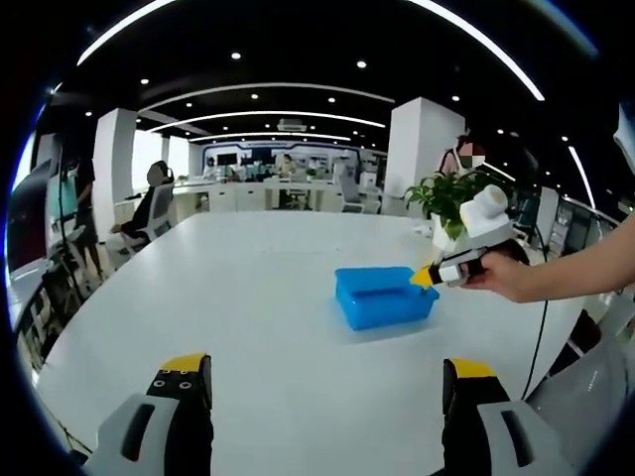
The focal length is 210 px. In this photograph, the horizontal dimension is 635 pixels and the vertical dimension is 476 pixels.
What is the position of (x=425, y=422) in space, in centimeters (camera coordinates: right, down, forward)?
(11.2, 19.2, 16.5)

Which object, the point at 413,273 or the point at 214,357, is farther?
the point at 413,273

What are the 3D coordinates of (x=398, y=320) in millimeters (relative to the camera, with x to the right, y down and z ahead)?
(119, 109, 333)

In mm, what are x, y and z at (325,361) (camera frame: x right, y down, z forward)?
(-4, 141, 258)

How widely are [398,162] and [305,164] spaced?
2819 mm

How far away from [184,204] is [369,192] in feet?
9.978

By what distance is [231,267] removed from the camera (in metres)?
0.474

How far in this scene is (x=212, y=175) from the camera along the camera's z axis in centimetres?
440.0

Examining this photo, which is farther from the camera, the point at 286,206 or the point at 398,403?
the point at 286,206

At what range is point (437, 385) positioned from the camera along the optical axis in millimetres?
216

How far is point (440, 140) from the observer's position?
257.6 cm

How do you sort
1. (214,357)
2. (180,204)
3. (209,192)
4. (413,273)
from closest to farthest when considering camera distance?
(214,357) < (413,273) < (209,192) < (180,204)

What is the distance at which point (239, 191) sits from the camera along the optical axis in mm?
2388

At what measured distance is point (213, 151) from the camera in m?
4.816

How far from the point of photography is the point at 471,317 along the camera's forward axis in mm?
352

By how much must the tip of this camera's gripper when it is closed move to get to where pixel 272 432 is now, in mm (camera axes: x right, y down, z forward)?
(-62, 124, 38)

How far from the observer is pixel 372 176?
349.4cm

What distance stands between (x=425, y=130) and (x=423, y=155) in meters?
0.418

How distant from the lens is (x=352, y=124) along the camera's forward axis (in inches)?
186.83

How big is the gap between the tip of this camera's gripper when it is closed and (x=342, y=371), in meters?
0.158

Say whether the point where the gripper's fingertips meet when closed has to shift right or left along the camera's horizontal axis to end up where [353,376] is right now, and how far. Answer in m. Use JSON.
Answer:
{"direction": "right", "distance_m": 0.029}

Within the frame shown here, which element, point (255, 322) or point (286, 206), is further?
point (286, 206)

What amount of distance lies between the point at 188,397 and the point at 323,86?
4114 mm

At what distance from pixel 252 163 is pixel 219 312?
563.5 cm

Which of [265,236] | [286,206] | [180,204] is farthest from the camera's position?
[286,206]

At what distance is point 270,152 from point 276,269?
5.422 meters

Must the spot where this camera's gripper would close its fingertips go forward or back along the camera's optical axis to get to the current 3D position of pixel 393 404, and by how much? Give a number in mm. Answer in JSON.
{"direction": "forward", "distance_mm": 80}
